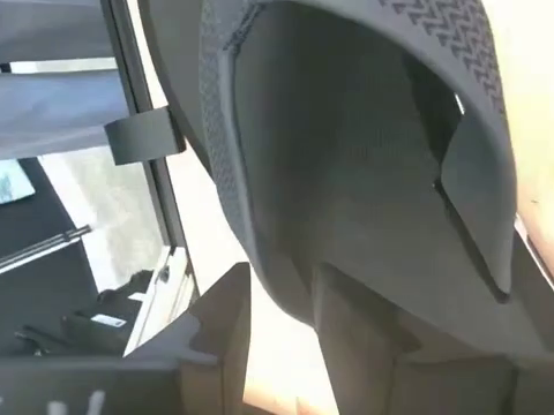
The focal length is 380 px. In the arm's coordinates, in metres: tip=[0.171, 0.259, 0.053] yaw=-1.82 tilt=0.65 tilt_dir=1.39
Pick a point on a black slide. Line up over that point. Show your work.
Black slide: pixel (369, 173)
Going straight down, the gripper lands at: (349, 223)
Offset right in the image ≈ 0.003 m
Offset up in the image ≈ 0.018 m
Image right, in the arm's axes = (cos(yaw), sin(yaw)) = (cos(-1.82), sin(-1.82)) = (-0.247, -0.969)
Image up, in the arm's axes = (-sin(yaw), cos(yaw)) = (0.969, -0.247)
Move = offset right × image right + offset up × image up = 0.003 × (-0.247, -0.969) + 0.018 × (0.969, -0.247) = (0.017, -0.007) m
New position = tip + move = (0.171, 0.259) + (0.017, -0.007) = (0.188, 0.252) m
Distance to move = √(0.017² + (-0.007)²) = 0.018 m
Lined up before the move (within 0.02 m)? 0.018 < 0.02, so yes
